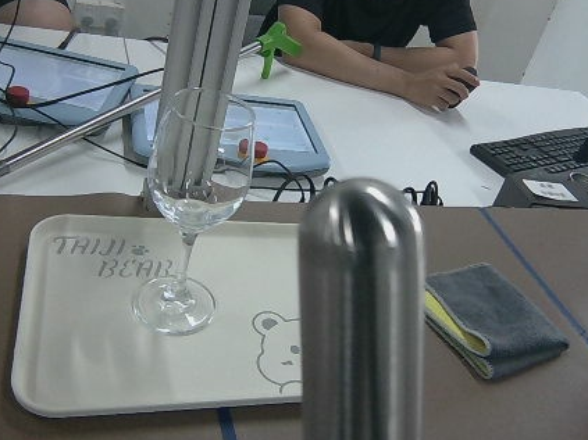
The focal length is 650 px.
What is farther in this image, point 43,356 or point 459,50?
point 459,50

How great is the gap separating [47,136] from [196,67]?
0.425 m

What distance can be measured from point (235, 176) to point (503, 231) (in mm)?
458

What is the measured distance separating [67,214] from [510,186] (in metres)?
0.692

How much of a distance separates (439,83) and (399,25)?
0.238 m

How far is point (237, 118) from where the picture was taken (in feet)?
1.573

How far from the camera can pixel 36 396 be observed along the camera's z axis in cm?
46.5

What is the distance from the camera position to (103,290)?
0.565 m

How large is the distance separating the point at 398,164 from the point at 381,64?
1.098ft

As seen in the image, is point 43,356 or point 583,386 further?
point 583,386

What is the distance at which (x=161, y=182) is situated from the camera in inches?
18.39

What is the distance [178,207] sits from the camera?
47.0 cm

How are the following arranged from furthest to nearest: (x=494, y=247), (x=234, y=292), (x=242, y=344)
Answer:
(x=494, y=247)
(x=234, y=292)
(x=242, y=344)

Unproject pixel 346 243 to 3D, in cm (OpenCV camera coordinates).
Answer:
(0.8, 0.3, 9.4)

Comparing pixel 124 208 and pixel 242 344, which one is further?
pixel 124 208

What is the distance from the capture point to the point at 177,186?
46.5 centimetres

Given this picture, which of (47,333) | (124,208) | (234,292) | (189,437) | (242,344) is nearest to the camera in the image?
(189,437)

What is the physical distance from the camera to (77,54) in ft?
3.602

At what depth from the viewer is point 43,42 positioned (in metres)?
1.150

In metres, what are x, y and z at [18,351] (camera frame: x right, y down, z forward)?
(-0.201, 0.096, 0.486)

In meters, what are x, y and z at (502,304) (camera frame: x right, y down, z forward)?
(0.213, 0.086, 0.660)

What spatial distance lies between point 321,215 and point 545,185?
1.016 meters

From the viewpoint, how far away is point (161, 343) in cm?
53.3
